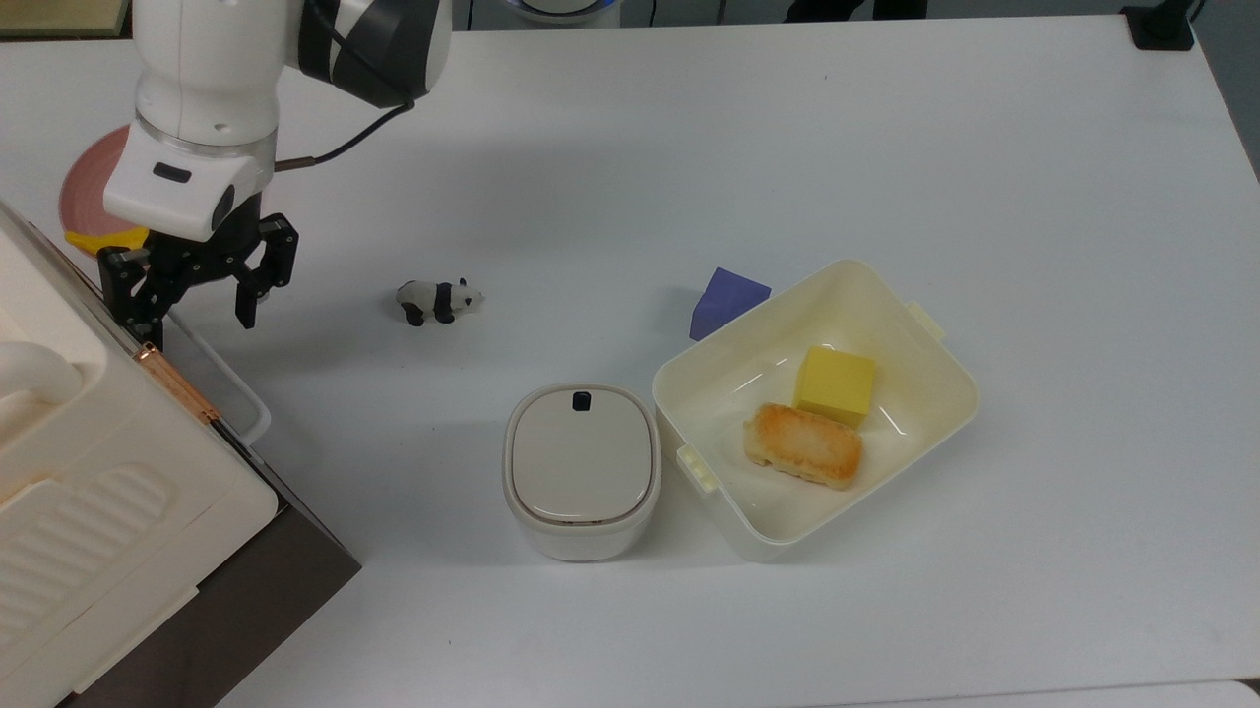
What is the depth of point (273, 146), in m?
0.596
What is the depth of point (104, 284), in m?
0.641
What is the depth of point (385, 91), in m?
0.609
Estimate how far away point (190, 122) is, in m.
0.544
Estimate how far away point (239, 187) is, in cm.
58.0
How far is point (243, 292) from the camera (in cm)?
73.4
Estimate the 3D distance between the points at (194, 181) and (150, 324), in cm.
17.9
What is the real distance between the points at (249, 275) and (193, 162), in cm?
15.5
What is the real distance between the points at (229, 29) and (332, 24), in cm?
8.7
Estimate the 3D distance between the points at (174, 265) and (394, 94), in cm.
20.8
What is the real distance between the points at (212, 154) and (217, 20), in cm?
9.4
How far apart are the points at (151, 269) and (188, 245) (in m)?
0.072
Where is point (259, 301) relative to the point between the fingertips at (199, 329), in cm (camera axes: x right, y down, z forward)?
4.5, -2.4, 1.2
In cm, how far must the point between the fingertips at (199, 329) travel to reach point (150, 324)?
5.4
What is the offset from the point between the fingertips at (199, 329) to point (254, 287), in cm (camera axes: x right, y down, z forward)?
5.1, -3.4, -1.2
